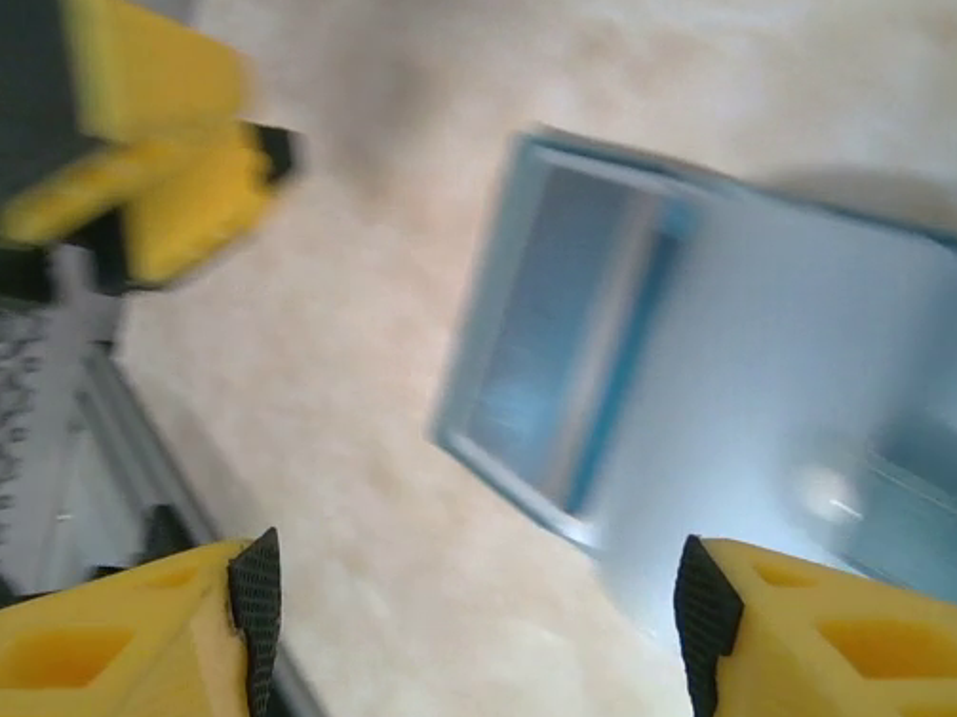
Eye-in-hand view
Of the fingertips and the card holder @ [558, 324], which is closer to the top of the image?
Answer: The card holder @ [558, 324].
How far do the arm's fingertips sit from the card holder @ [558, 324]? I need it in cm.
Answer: 11.8 centimeters.
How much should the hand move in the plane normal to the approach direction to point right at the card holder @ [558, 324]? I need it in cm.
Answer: Right: 2.3 centimeters, down: 2.5 centimeters.
